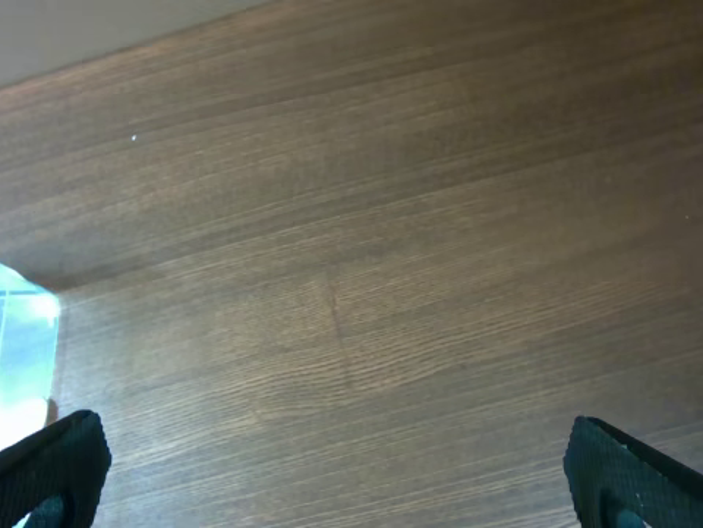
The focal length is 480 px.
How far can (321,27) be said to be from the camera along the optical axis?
46.0 cm

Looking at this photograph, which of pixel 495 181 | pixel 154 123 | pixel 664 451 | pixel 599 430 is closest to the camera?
pixel 599 430

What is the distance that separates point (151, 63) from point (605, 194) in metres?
0.431

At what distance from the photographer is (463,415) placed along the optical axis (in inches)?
13.51

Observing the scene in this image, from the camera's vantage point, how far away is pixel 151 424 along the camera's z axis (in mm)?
350

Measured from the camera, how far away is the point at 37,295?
37.8 centimetres

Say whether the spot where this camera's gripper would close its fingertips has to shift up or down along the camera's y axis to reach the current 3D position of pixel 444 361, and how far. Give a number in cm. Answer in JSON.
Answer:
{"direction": "down", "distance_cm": 3.8}

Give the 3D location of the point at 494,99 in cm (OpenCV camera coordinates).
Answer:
(12.7, -14.7, 42.6)

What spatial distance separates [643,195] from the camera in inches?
15.38

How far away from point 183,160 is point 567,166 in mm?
332

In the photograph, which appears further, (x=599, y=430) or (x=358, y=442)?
(x=358, y=442)

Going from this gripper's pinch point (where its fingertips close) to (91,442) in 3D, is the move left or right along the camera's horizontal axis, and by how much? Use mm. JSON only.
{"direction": "left", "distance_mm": 46}

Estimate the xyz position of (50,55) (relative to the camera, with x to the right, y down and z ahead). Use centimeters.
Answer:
(-28.8, -20.0, 44.0)

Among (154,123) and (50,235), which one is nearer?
(50,235)

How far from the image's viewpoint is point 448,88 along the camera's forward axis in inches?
17.00

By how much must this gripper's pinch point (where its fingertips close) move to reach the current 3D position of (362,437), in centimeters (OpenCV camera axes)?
(1.1, 9.0, 24.6)

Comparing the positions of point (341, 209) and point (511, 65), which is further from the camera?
point (511, 65)

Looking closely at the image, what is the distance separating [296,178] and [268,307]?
11.5 centimetres

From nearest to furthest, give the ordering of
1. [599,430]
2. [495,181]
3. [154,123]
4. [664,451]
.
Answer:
1. [599,430]
2. [664,451]
3. [495,181]
4. [154,123]

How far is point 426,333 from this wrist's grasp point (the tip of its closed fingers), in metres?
0.275

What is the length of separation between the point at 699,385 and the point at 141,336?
0.416 metres

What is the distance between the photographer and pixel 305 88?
439 millimetres

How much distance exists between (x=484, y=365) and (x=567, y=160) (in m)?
0.189

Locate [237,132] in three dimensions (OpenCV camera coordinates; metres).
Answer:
(-0.103, -0.119, 0.427)

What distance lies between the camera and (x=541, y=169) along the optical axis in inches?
15.83

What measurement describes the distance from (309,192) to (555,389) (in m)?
0.244

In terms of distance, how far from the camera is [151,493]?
0.335 metres
